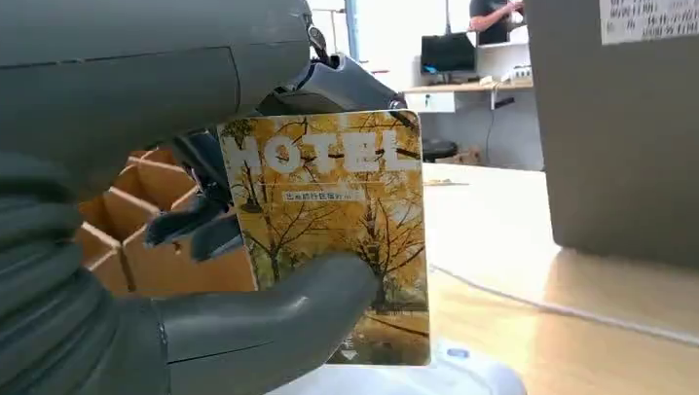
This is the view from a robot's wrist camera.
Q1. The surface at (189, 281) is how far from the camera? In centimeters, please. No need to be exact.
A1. 20

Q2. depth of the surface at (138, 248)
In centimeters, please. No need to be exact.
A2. 18

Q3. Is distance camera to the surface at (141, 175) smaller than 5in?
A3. No.

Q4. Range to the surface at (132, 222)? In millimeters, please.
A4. 242

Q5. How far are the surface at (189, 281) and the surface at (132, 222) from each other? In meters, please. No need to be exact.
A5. 0.06

